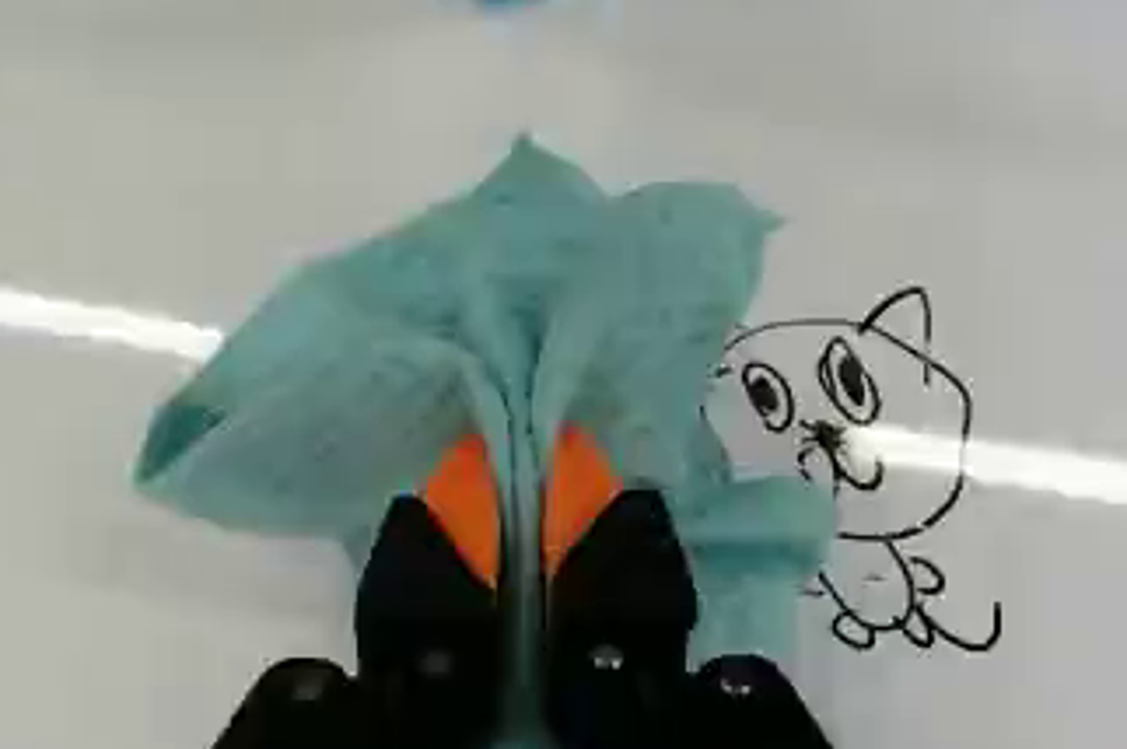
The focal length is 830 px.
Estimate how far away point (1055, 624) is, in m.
0.24
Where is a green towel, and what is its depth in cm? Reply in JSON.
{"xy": [540, 302], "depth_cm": 15.7}
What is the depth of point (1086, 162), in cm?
31.2
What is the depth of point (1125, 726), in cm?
22.5
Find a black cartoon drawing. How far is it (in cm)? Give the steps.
Location: (806, 390)
Edge pixels: (816, 318), (897, 633)
Size in the image = √((897 − 816)² + (633 − 318)²) = 325 px
Actual size ≈ 10.0 cm
Distance = focal length × actual size ÷ size in the image = 830 × 10.0 ÷ 325 = 25.5 cm
